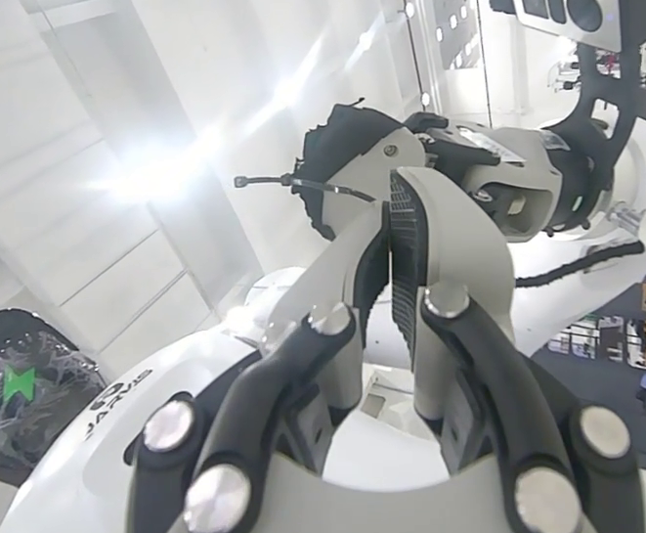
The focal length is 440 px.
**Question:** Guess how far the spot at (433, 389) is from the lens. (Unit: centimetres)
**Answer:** It's roughly 9.3 cm from the lens.

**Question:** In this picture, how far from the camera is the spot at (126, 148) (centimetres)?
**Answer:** 484.1 cm.

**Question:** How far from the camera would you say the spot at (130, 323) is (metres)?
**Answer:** Its depth is about 5.444 m.

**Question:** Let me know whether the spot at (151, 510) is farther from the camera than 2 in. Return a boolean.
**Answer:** true

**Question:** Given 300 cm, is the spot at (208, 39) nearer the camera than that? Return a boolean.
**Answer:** false

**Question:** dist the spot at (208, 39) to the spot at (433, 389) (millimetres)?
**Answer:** It's about 5526 mm.

